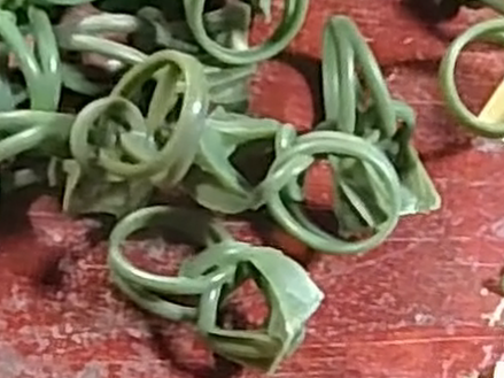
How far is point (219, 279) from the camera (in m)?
0.171
